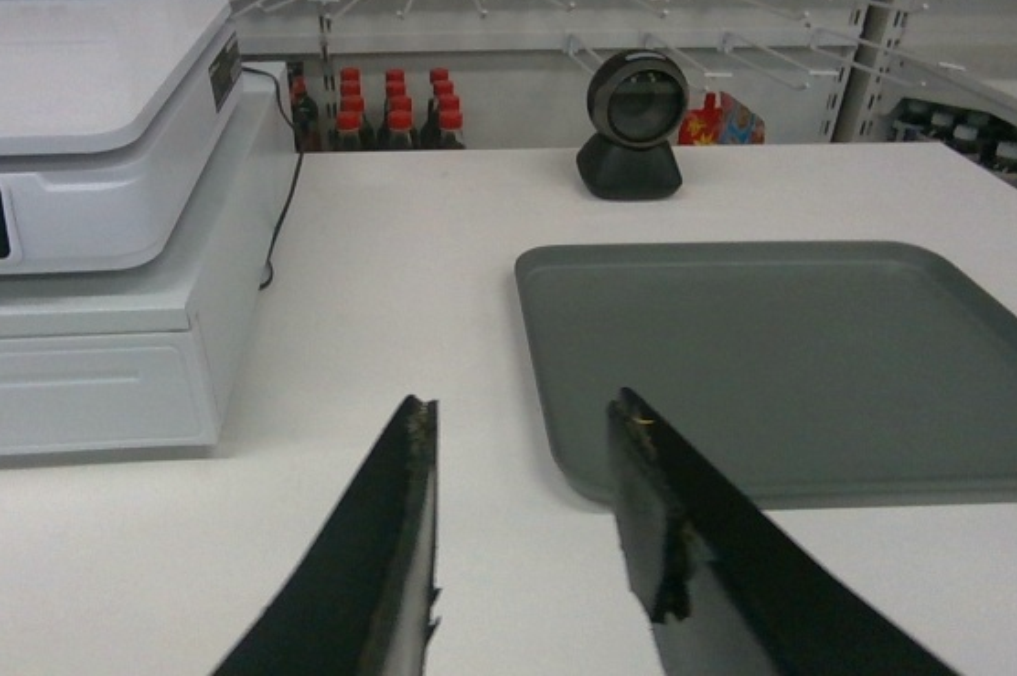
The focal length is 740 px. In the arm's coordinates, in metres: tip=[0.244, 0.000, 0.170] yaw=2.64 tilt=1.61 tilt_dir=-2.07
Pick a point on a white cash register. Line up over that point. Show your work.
White cash register: at (30, 221)
Going straight down, the gripper lands: below the image
Gap right in the image ≈ -0.202 m
Gap up in the image ≈ 0.225 m
Image right, in the arm's axes = (cos(yaw), sin(yaw)) = (cos(2.64), sin(2.64)) = (-0.877, 0.481)
Image up, in the arm's axes = (-sin(yaw), cos(yaw)) = (-0.481, -0.877)
Move = gap right * image right + gap up * image up = -0.202 * (-0.877, 0.481) + 0.225 * (-0.481, -0.877) = (0.069, -0.294) m
Target = tip + move = (0.244, 0.000) + (0.069, -0.294) = (0.313, -0.294) m
Distance to move = sqrt(0.069^2 + (-0.294)^2) = 0.302 m
Lined up to begin with (within 0.02 m)? 0.302 >= 0.02, so no
